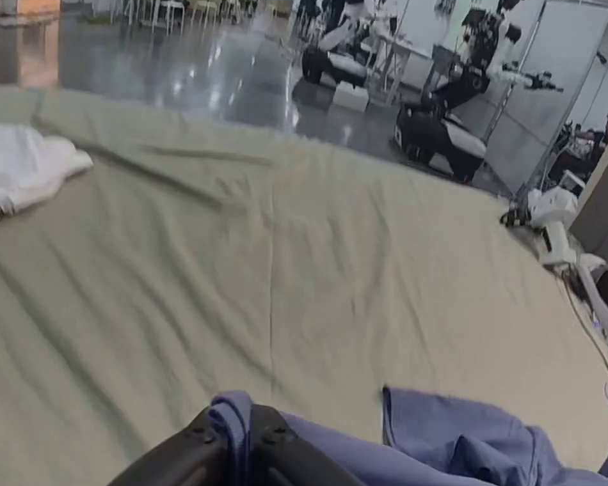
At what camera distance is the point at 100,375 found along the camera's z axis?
0.900 feet

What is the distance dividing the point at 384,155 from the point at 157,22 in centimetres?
419.7

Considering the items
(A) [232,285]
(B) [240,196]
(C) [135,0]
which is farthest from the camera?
(C) [135,0]

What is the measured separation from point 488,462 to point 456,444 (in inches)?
1.65

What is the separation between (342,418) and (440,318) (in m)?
0.239

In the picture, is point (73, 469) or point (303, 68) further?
point (303, 68)

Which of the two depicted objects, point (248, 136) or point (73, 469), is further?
point (248, 136)

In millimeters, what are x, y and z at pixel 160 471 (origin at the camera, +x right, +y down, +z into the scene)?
(-30, 51, 65)

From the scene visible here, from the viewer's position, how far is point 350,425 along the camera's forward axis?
0.327 metres

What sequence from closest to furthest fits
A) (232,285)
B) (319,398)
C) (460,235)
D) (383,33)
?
(319,398) < (232,285) < (460,235) < (383,33)

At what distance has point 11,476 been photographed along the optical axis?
175mm

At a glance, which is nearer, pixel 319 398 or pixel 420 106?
pixel 319 398

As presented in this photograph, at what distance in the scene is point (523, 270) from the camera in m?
0.732

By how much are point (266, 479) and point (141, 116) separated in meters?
0.812

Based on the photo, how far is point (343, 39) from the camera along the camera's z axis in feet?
11.595

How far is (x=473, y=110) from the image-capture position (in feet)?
11.893

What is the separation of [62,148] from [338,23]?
3793 millimetres

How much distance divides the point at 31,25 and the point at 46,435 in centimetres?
594.5

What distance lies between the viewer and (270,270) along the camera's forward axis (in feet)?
1.511

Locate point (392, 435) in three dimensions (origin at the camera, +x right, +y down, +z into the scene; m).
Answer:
(0.096, 0.193, 0.331)

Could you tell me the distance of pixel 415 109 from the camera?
261.2cm

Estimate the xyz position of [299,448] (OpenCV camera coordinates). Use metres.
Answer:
(0.000, 0.050, 0.079)

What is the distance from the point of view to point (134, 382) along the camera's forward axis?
28.3 cm
